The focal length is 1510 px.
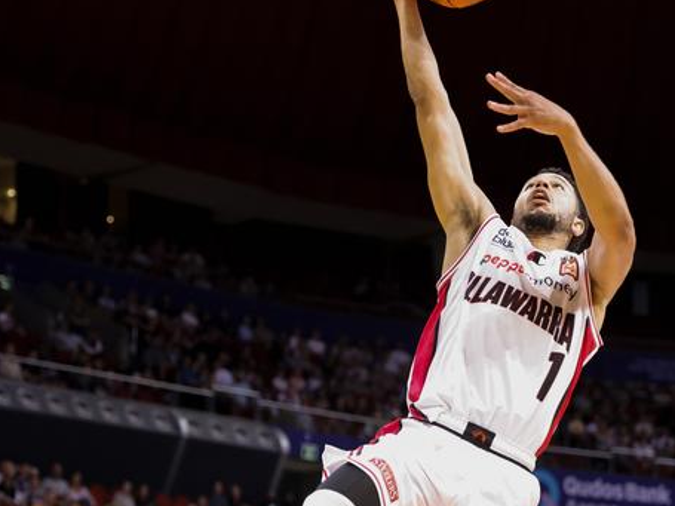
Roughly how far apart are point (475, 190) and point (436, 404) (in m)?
1.05

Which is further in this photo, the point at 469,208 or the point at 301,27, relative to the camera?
the point at 301,27

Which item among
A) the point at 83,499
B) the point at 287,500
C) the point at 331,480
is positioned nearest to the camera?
the point at 331,480

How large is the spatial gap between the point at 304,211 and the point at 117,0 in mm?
8035

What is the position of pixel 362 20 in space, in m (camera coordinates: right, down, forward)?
(0.54, -4.95, 32.02)

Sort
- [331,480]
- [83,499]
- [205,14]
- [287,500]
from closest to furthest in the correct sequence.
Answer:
[331,480]
[83,499]
[287,500]
[205,14]

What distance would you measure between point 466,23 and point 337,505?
27.6 metres

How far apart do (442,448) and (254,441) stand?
20.0m

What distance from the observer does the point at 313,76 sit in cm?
3293

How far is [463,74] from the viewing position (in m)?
33.0

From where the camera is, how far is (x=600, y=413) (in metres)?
31.9

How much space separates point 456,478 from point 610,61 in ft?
92.2

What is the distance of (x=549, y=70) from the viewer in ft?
108

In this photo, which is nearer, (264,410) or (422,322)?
(264,410)

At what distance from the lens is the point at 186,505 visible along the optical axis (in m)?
22.9

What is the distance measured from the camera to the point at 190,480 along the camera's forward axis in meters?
25.4

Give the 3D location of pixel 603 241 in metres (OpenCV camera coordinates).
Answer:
(1.10, -0.05, 6.21)

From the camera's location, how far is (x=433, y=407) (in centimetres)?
600

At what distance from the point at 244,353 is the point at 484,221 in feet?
76.2

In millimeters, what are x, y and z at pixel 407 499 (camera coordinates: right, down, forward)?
(265, 936, 5742)

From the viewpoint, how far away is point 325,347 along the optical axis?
32324 millimetres

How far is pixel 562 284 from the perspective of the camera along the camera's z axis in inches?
246
